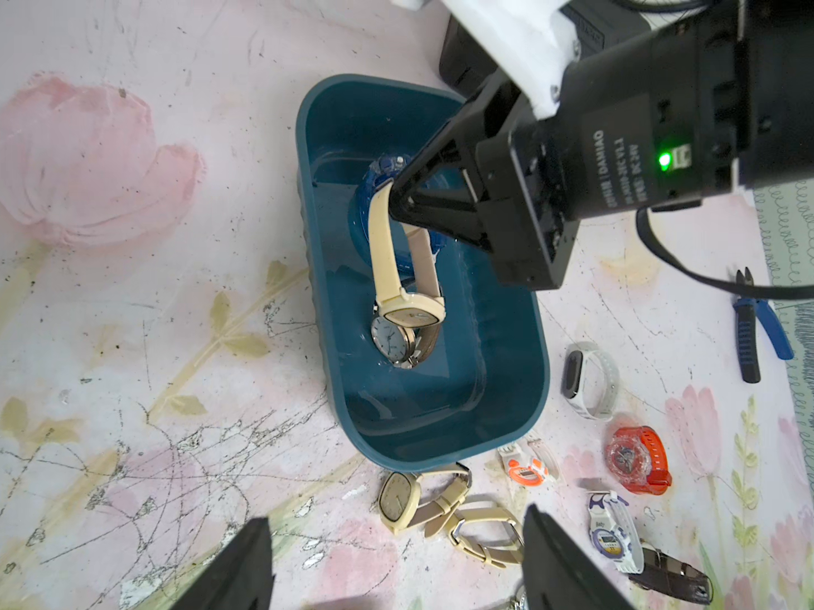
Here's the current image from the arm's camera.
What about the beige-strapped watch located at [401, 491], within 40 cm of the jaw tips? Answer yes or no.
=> yes
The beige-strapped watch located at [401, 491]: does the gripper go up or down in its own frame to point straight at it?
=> down
